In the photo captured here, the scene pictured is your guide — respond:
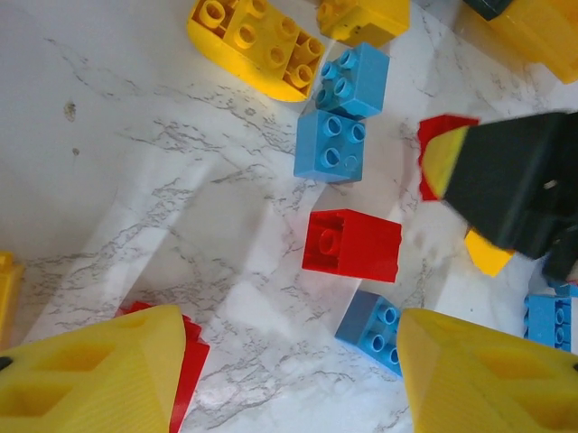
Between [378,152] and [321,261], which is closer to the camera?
[321,261]

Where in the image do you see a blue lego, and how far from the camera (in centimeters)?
[375,322], 19.1 centimeters

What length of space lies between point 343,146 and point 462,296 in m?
0.160

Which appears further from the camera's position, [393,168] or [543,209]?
[393,168]

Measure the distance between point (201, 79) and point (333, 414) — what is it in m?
0.192

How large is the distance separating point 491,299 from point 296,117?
0.218 m

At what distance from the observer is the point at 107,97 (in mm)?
145

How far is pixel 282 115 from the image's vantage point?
0.187 meters

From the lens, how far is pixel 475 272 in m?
0.271

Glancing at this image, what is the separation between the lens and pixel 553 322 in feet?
0.929

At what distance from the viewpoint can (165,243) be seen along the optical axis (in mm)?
156

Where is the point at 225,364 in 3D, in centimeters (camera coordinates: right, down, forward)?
(-3.0, 7.1, 16.8)

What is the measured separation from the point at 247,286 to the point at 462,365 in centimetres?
12.3

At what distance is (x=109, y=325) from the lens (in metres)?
0.079

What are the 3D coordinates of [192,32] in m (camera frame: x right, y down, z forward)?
(-0.041, -0.079, 0.152)

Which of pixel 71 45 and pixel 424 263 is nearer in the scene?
pixel 71 45

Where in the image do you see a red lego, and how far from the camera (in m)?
(352, 246), 0.169 m

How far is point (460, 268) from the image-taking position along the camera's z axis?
261 millimetres

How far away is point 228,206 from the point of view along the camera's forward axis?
17.1 cm
